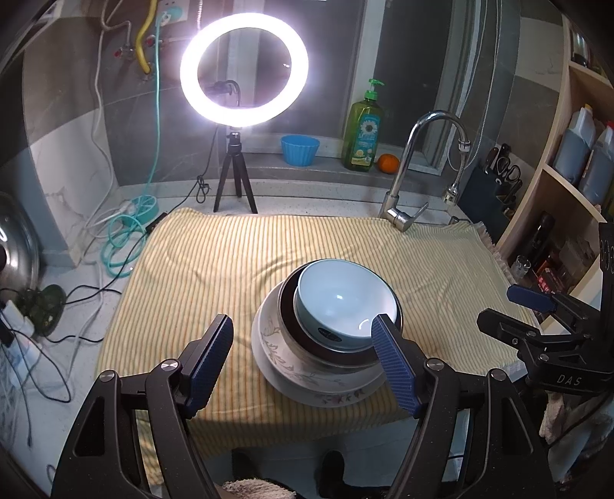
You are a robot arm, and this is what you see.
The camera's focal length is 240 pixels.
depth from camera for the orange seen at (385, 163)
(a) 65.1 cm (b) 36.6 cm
a

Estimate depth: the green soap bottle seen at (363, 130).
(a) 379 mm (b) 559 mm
b

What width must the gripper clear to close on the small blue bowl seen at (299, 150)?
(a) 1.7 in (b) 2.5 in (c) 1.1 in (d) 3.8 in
d

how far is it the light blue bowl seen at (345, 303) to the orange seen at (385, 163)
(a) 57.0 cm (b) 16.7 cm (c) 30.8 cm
a

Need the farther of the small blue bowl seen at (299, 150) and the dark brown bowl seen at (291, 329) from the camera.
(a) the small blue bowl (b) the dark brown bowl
a

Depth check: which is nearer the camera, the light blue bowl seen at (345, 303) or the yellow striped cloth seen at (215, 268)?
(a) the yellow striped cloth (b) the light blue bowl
b

